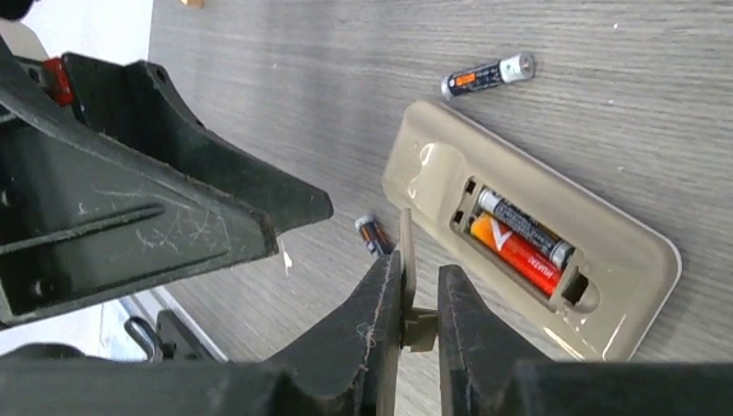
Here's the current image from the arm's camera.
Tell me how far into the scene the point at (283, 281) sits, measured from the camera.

0.359 m

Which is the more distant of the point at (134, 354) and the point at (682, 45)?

The point at (134, 354)

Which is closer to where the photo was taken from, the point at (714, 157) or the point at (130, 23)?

The point at (714, 157)

